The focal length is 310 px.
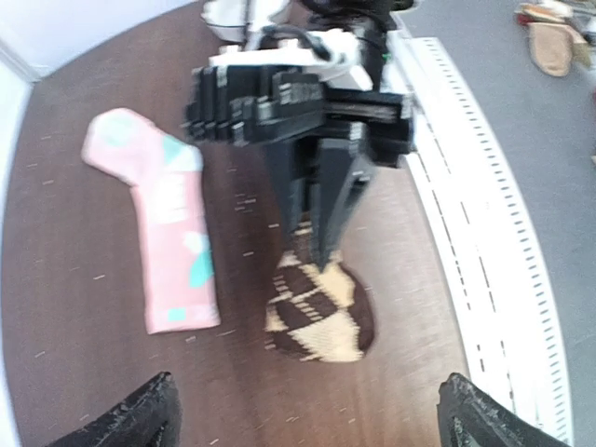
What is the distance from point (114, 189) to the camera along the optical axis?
0.385m

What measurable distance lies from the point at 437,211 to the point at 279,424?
0.949ft

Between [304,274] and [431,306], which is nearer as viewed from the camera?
[304,274]

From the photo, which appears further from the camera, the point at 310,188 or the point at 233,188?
the point at 233,188

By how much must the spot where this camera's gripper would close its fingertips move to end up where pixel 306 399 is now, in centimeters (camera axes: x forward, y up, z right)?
(20.2, -11.9, -0.1)

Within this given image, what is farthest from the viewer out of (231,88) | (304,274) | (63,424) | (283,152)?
(63,424)

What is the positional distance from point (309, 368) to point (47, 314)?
1.288ft

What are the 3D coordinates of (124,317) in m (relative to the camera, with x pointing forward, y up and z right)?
(0.337, -0.104, -0.227)

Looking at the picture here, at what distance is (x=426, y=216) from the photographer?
0.332 metres

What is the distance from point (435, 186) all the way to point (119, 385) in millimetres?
455

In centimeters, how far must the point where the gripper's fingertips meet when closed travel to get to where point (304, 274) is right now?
9.4

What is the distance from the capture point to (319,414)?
0.290m

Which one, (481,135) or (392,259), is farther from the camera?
(481,135)

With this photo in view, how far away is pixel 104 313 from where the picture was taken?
340 mm

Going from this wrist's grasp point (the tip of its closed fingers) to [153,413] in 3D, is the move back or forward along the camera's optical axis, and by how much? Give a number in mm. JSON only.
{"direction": "back", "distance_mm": 18}

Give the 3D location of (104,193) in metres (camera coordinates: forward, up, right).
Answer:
(0.385, 0.057, -0.290)

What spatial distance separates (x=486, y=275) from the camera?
0.307 meters

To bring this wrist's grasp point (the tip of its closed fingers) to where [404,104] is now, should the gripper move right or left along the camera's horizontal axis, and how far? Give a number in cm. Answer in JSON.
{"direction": "right", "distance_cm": 4.7}

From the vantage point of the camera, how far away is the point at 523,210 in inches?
12.47

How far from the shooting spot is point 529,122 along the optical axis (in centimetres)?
34.6

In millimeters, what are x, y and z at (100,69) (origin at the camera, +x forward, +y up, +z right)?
(469, 323, -407)

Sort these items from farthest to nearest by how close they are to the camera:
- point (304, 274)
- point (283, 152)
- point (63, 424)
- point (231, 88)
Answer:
point (63, 424)
point (304, 274)
point (283, 152)
point (231, 88)

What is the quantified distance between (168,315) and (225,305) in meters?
0.068

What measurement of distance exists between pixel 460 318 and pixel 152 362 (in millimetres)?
353

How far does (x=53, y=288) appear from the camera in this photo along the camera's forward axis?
0.358 m

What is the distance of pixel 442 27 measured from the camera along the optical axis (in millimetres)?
403

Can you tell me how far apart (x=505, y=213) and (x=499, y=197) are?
20mm
